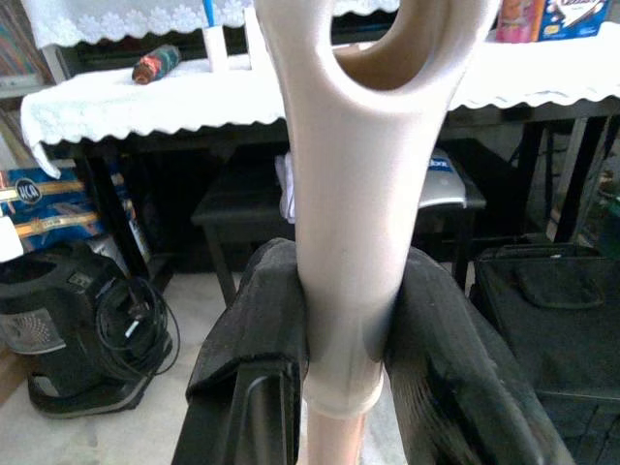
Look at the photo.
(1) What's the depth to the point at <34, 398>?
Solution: 94.5 centimetres
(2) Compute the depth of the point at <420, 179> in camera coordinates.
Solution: 6.4 centimetres
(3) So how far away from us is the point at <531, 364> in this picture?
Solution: 73.9 centimetres
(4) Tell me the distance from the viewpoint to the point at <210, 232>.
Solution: 92.7 centimetres
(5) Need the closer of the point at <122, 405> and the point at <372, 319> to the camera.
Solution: the point at <372, 319>
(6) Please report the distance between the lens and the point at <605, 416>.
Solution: 69.6 centimetres
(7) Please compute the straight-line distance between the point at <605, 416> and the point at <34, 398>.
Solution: 121.8 centimetres
